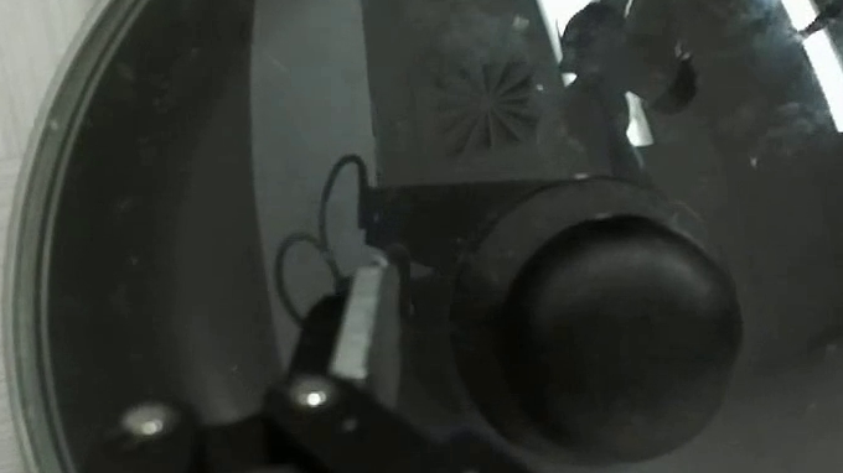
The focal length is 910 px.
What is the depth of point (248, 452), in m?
0.112
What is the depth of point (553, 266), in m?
0.174
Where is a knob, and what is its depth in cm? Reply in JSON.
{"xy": [625, 337], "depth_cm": 17.0}
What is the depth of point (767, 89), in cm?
20.6
